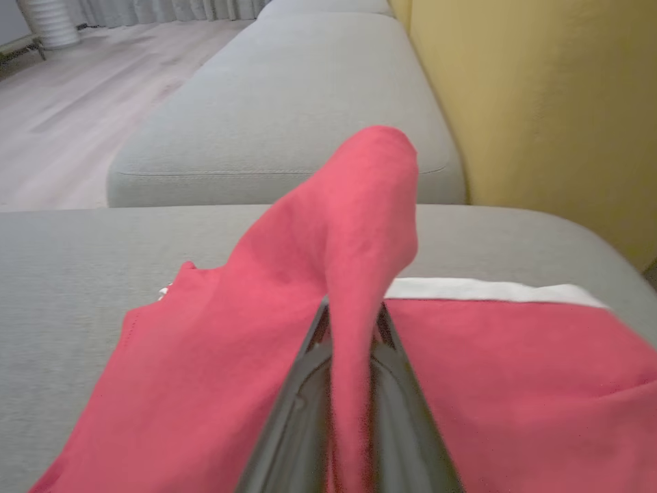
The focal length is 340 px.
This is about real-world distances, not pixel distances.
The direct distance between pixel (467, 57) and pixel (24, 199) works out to 134.5 centimetres.
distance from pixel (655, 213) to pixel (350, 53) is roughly 68.2 centimetres
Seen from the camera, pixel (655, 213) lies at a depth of 41.8 centimetres.
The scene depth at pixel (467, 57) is 56.8 centimetres.
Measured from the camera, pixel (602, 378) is 15.4 centimetres away.
